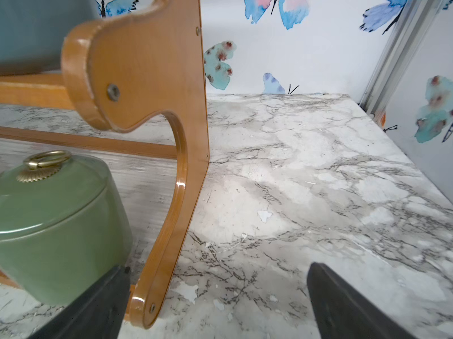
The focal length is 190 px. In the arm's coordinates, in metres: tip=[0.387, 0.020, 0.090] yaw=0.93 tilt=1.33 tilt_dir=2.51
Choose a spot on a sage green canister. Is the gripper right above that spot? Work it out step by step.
Sage green canister: at (44, 219)
Going straight down, the gripper lands at: (222, 325)
Error right in the image: about -0.094 m
Error up in the image: about 0.019 m
Image right, in the arm's axes = (cos(yaw), sin(yaw)) = (cos(0.93), sin(0.93)) = (0.598, 0.802)
Image up, in the arm's axes = (-sin(yaw), cos(yaw)) = (-0.802, 0.598)
Move = error right * image right + error up * image up = -0.094 * (0.598, 0.802) + 0.019 * (-0.802, 0.598) = (-0.071, -0.064) m
Target = tip + move = (0.387, 0.020) + (-0.071, -0.064) = (0.316, -0.044) m
Length of the move = sqrt((-0.071)^2 + (-0.064)^2) = 0.096 m
Lined up (within 0.02 m)? 0.096 >= 0.02, so no
